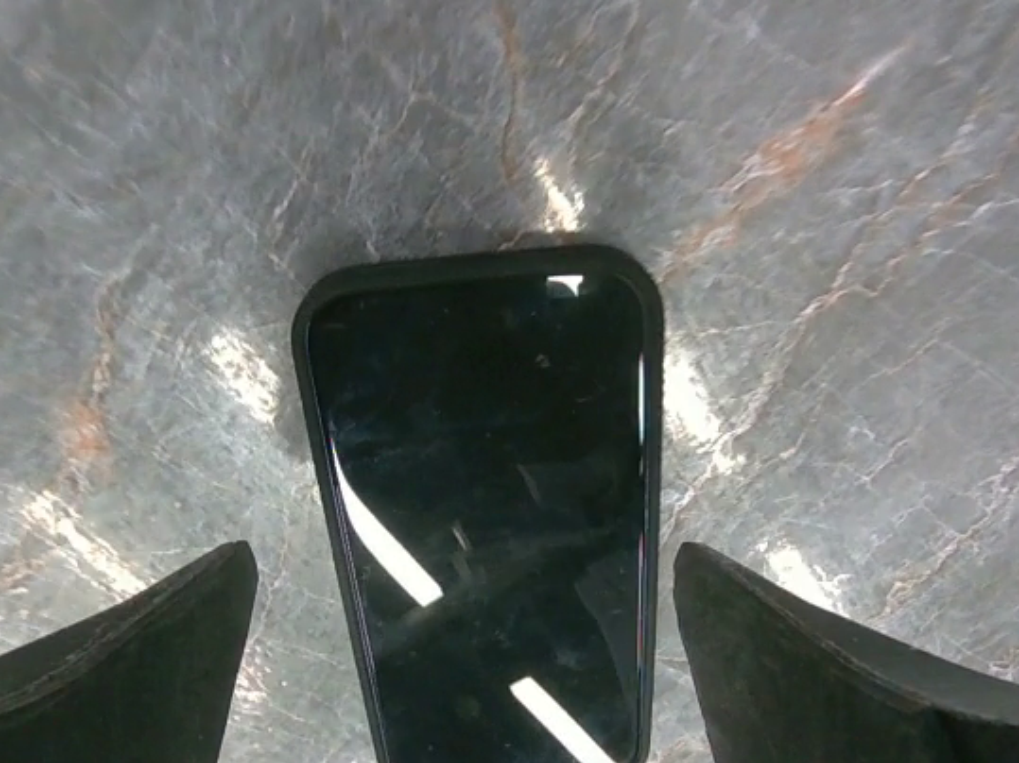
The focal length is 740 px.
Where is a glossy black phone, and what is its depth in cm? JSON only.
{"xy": [486, 529], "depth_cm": 17.1}
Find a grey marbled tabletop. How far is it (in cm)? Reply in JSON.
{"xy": [99, 227], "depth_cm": 14.8}
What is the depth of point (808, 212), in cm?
15.1
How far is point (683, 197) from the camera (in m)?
0.149
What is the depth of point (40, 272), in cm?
15.2
